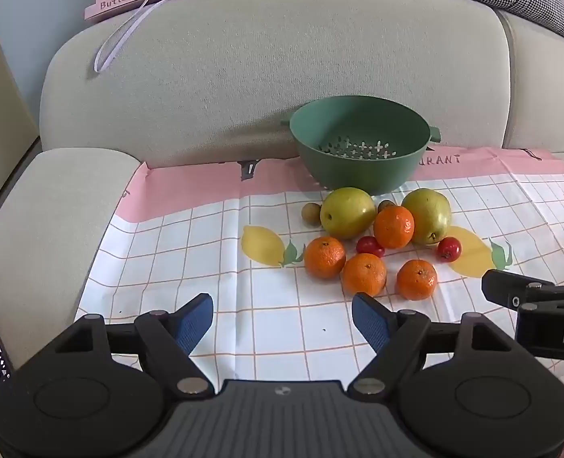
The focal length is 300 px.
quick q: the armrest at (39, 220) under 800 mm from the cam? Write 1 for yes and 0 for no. 1
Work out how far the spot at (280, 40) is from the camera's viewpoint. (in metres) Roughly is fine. About 0.40 m from the camera.
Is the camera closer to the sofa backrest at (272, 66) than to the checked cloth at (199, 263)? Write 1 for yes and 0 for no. 0
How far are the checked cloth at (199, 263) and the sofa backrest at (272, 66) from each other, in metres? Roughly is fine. About 0.31 m, straight-line.
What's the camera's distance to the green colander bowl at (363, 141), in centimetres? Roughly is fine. The camera is 47 cm from the green colander bowl at (363, 141).
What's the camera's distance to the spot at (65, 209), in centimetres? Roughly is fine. Approximately 37 cm.
